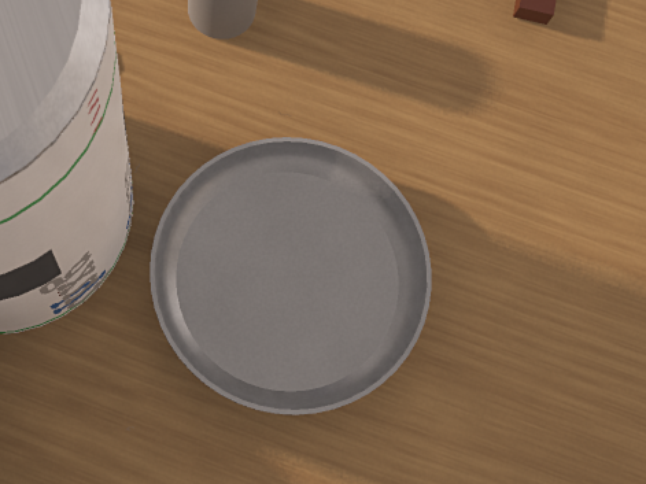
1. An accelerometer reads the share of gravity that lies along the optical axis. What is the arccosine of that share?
15 deg
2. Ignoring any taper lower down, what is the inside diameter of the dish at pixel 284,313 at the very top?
2.6 inches
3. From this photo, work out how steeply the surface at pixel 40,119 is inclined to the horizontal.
45 deg
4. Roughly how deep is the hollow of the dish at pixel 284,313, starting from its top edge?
0.4 inches
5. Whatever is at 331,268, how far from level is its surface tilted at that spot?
0 deg
